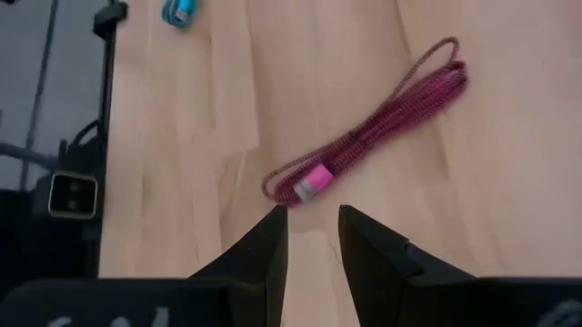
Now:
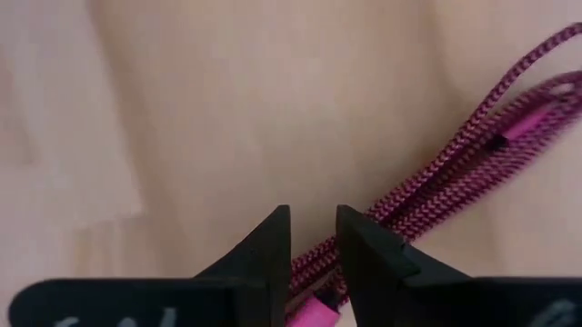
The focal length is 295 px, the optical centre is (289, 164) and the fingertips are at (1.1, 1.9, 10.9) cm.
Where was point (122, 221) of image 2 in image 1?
[247, 151]
